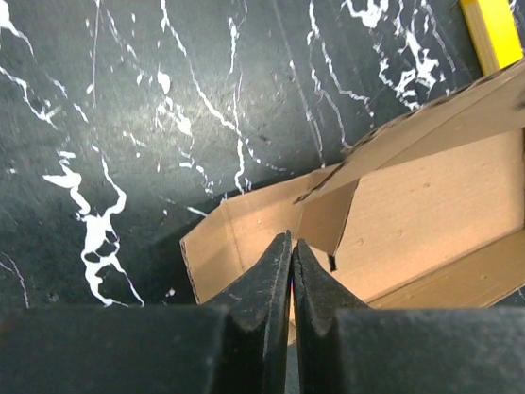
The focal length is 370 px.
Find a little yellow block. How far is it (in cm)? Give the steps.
Location: (485, 5)
Opposite edges: (470, 33), (513, 19)
Span in the image = sqrt((513 - 470)^2 + (33 - 19)^2) = 45 px
True span ≈ 3.2 cm
Distance from the camera = focal length * true span / span in the image = 370 * 3.2 / 45 = 26.3 cm
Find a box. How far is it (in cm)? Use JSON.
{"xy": [470, 196], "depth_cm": 25.6}
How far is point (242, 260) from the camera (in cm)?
19.0
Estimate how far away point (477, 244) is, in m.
0.264
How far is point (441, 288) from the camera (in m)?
0.231
